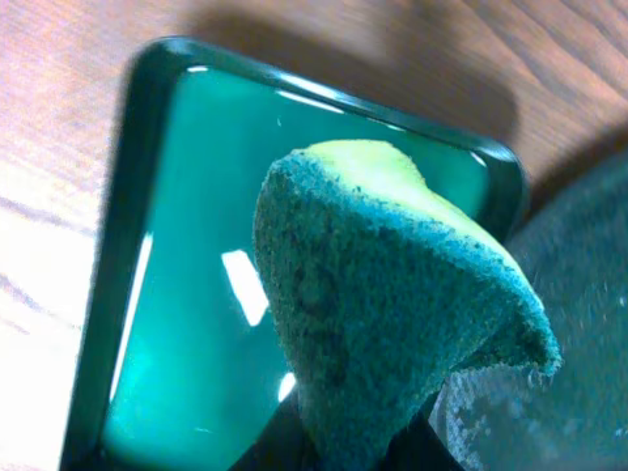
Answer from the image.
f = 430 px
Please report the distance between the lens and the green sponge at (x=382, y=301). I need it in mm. I'd estimate 63 mm.
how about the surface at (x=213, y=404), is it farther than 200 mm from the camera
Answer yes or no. Yes
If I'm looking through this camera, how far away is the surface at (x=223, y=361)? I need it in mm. It's 267 mm away.
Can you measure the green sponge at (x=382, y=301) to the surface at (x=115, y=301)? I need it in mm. It comes to 224 mm.
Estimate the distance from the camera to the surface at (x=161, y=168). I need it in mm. About 237 mm.
